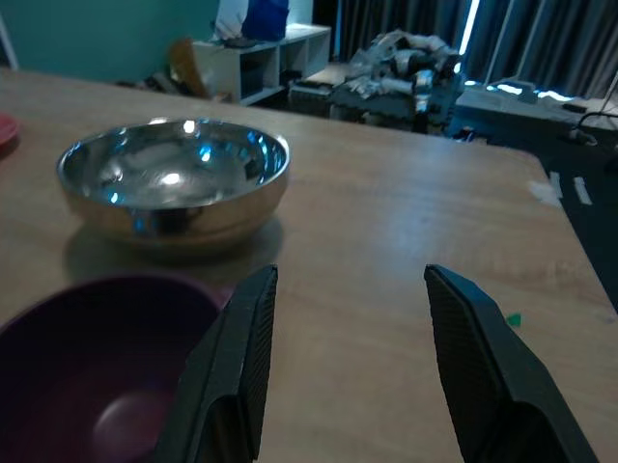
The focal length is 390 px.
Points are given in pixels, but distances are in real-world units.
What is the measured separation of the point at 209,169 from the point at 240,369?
11.43 inches

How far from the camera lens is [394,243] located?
0.319 meters

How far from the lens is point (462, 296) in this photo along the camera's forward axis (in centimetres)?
8.6

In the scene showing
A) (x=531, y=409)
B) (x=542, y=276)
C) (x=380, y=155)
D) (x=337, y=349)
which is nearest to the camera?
(x=531, y=409)

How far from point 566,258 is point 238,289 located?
1.071 feet

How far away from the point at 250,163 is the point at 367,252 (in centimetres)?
12.3

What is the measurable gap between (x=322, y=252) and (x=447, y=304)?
21.2 centimetres

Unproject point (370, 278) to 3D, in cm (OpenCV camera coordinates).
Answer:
(4.4, 3.8, 28.0)

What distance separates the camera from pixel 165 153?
338 mm

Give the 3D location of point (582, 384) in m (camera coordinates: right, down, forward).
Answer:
(0.157, 0.091, 0.225)

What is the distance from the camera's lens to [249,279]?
9.8cm

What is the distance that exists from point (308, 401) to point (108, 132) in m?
0.259

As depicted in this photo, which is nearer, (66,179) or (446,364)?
(446,364)

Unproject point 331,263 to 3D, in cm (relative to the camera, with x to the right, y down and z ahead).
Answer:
(1.7, 2.8, 29.1)

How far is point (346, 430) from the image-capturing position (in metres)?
0.188

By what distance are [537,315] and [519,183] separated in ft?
0.709

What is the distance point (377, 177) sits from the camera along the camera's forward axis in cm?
42.3

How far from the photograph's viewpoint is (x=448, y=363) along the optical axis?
89mm

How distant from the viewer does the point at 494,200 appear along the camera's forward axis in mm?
398

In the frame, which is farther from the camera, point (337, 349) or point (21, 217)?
point (21, 217)

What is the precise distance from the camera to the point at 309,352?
0.733ft

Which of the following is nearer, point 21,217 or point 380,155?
point 21,217

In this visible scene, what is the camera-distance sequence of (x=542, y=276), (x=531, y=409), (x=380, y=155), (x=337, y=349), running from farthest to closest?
(x=380, y=155), (x=542, y=276), (x=337, y=349), (x=531, y=409)
